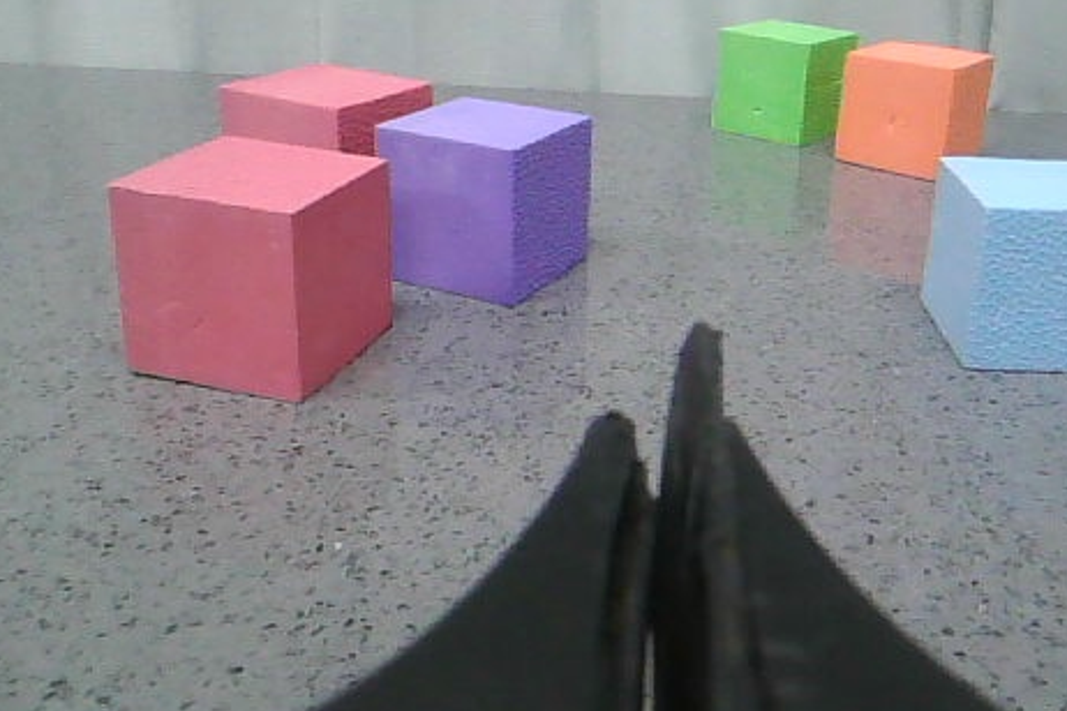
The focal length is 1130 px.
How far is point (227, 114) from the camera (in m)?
0.463
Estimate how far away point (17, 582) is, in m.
0.260
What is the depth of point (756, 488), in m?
0.102
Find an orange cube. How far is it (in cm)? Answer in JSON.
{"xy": [913, 111], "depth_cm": 59.4}
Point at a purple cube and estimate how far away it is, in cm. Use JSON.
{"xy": [493, 176], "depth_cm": 40.2}
